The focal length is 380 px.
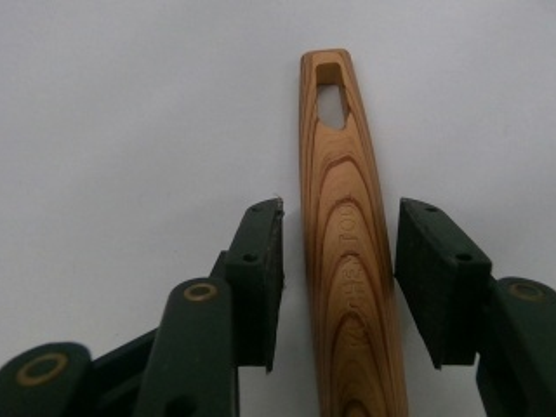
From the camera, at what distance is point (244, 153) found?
0.12 metres

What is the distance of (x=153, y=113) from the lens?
12.7 centimetres

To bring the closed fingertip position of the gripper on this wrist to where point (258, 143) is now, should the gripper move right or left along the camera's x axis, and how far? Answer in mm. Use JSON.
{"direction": "left", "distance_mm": 23}

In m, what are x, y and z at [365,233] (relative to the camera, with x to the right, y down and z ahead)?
(0.021, 0.006, 0.088)

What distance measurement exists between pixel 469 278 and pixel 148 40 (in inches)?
4.91

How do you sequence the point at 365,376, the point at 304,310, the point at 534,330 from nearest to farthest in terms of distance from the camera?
the point at 534,330
the point at 365,376
the point at 304,310

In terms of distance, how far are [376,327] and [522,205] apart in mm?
61

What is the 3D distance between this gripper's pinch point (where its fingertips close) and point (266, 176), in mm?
27

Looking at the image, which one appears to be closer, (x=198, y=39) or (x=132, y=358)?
(x=132, y=358)

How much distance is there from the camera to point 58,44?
0.449 feet

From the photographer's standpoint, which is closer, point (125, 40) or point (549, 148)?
point (549, 148)

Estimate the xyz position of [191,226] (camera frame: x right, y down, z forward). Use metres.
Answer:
(-0.026, 0.006, 0.118)

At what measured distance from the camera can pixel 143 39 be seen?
13.3cm

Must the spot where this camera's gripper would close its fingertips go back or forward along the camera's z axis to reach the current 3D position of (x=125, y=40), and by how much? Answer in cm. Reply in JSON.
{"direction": "forward", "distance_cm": 2.1}

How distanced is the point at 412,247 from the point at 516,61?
0.254 ft

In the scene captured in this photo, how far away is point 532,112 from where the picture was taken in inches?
4.32

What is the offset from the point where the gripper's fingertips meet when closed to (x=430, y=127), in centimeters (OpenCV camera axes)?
(3.0, -3.3, 0.1)

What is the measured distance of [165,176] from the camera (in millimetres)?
122

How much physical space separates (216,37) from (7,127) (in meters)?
0.08

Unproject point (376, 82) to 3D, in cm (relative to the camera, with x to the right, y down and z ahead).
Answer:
(3.1, -4.0, 11.8)

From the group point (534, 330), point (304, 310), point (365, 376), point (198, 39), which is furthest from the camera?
point (198, 39)

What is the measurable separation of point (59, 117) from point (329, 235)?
0.10 meters

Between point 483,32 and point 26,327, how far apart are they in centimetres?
17.1

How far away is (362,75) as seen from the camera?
0.392ft

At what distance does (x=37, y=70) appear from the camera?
13.6 centimetres

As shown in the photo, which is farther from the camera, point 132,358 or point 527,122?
point 527,122

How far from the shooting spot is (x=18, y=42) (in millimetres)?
139
